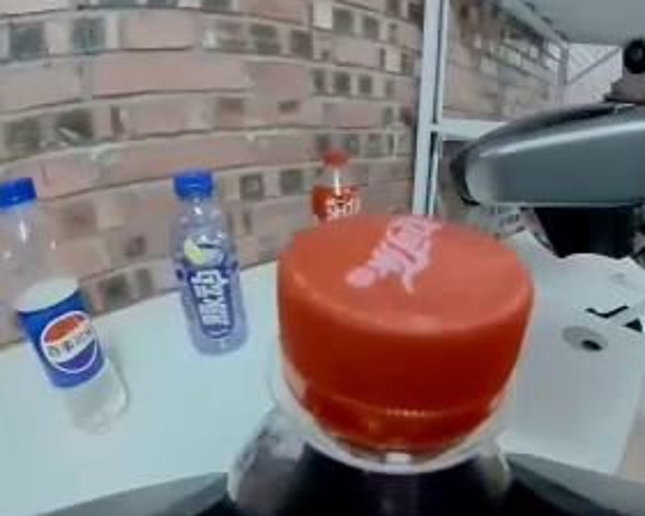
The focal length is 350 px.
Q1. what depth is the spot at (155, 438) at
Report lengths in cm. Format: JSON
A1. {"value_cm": 29.0}

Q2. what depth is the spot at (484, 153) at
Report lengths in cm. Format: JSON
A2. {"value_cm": 12.3}

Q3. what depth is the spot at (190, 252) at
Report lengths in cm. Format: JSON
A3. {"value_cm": 35.3}

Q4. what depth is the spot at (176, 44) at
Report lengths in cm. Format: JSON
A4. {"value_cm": 46.2}

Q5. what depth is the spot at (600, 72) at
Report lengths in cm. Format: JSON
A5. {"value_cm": 106.7}

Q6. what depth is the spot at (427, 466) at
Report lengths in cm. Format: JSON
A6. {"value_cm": 5.9}

